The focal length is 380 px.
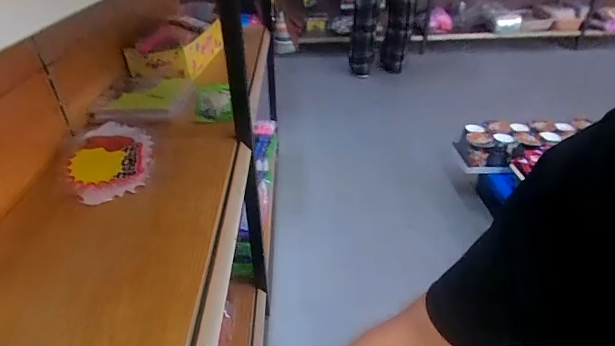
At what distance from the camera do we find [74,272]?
0.45 m

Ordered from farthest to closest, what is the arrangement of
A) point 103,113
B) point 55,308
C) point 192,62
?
point 192,62
point 103,113
point 55,308

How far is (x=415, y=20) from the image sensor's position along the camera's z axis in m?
2.33

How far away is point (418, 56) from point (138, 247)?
7.933 feet

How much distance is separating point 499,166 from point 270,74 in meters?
1.14

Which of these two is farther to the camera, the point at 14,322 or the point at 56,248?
the point at 56,248

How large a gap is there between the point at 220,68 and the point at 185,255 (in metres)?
0.65

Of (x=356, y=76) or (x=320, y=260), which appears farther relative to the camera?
(x=356, y=76)

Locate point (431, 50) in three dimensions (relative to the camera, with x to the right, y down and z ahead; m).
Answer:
(0.836, -0.824, 2.575)

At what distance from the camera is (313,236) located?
2.02 m

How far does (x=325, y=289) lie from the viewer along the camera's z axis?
2.06 meters

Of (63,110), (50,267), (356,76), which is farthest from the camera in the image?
(356,76)

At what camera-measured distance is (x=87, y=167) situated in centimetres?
59.8

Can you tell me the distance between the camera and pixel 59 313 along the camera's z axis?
0.41 metres

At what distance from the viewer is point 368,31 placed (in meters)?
2.35

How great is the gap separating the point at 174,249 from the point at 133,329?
0.11m

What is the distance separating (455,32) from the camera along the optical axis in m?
2.55

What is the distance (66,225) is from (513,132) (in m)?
1.36

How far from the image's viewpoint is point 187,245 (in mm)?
494

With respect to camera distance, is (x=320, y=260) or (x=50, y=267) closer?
(x=50, y=267)

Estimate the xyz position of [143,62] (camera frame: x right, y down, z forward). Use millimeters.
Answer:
(-393, -264, 893)

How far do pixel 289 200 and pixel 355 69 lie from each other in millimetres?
997

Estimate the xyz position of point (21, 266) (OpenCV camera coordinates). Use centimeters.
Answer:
(-35.1, 11.4, 45.2)
